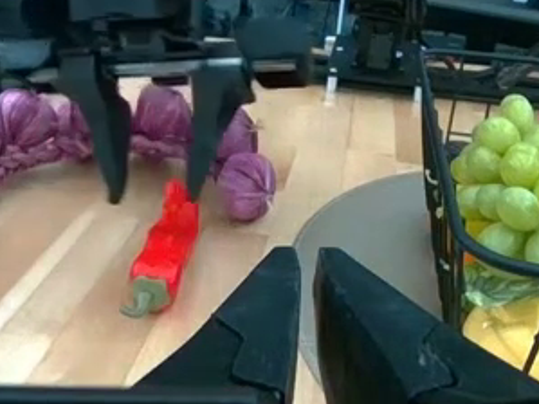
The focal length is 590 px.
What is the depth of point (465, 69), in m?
0.782
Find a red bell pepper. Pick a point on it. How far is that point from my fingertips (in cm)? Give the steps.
Where the fingertips would meet: at (308, 271), depth: about 11.0 cm
Red bell pepper: at (163, 258), depth: about 37.0 cm
Forward = object depth - fingertip depth = 37.0 - 11.0 = 26.0 cm
Right of the fingertips: about -6.8 cm
Down from the fingertips: about 3.7 cm
Distance = sqrt(forward^2 + right^2 + down^2) = sqrt(26.0^2 + (-6.8)^2 + 3.7^2) = 27.1 cm
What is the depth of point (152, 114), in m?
0.462
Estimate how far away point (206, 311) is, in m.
0.367
